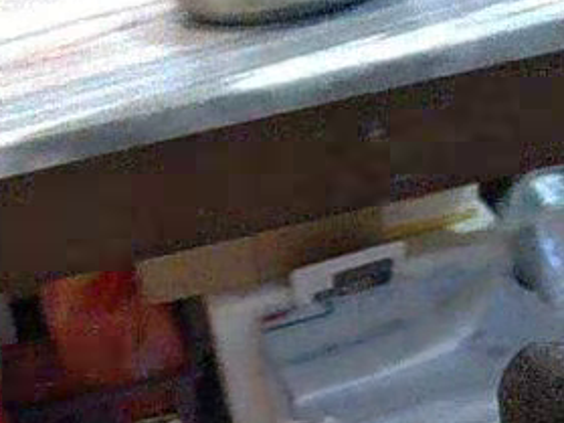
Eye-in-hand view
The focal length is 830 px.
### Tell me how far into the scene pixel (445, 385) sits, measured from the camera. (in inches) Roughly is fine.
It's roughly 34 in from the lens.

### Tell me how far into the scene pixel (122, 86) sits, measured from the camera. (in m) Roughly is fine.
Somewhere near 0.40 m.

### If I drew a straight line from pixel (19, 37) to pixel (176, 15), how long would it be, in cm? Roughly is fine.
My estimate is 11 cm.

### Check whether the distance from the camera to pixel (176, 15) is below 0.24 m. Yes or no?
No

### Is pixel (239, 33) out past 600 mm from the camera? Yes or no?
No

